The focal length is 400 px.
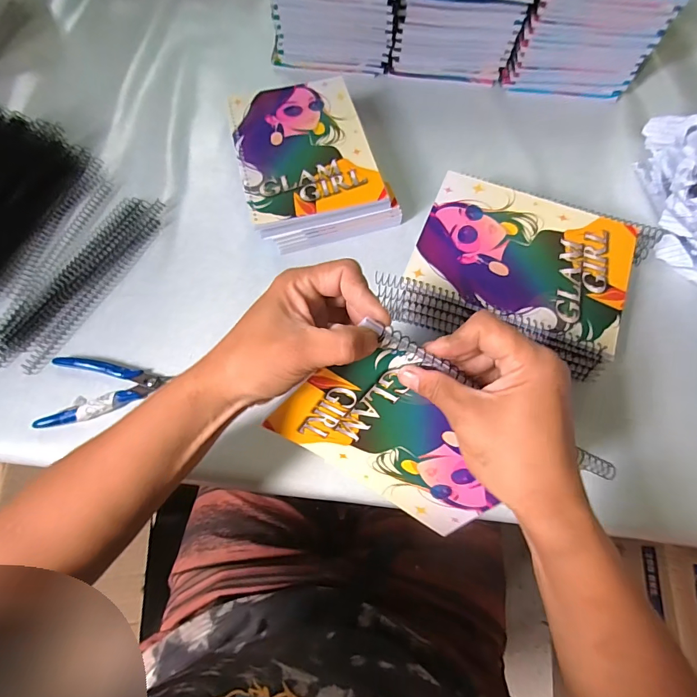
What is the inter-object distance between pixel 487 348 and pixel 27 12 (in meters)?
0.804

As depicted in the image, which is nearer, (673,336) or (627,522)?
(627,522)

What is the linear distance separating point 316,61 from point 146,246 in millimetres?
362

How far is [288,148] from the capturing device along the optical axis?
45.7 centimetres

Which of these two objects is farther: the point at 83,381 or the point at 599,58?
the point at 599,58

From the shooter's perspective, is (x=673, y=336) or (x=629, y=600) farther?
(x=673, y=336)

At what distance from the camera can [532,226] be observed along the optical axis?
40.3 centimetres

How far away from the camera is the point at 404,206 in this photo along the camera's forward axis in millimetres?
486

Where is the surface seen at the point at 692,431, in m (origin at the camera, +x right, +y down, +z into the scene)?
(0.329, 0.079, 0.386)

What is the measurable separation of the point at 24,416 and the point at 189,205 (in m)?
0.282

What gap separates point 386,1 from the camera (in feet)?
1.602

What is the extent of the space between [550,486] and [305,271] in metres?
0.174

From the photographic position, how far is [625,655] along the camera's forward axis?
21.3 cm

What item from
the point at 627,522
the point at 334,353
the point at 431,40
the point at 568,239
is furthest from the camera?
the point at 431,40

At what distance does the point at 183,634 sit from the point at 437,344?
0.395m

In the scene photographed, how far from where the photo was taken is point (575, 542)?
0.655 ft

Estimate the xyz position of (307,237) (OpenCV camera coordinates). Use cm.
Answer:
(-4.5, -12.3, 44.8)

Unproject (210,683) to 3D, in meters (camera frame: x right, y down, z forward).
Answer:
(-0.084, 0.204, 0.246)

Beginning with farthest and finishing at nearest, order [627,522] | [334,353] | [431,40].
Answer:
[431,40], [627,522], [334,353]

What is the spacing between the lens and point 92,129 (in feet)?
1.730

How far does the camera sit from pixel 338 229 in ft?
1.471

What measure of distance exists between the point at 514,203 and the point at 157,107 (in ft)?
1.606

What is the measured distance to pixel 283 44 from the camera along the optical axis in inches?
21.72
